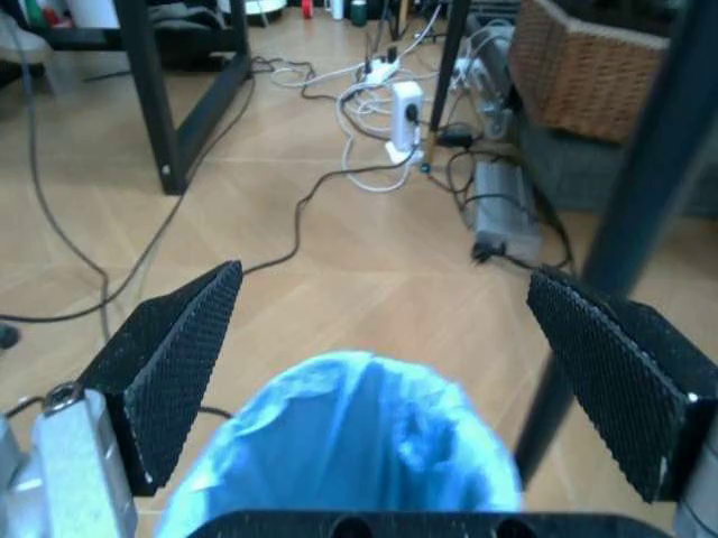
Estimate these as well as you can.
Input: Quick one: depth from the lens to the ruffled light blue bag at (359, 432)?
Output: 36.6 cm
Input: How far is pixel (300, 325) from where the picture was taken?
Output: 71.1 cm
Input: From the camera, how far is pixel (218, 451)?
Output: 28.8 cm
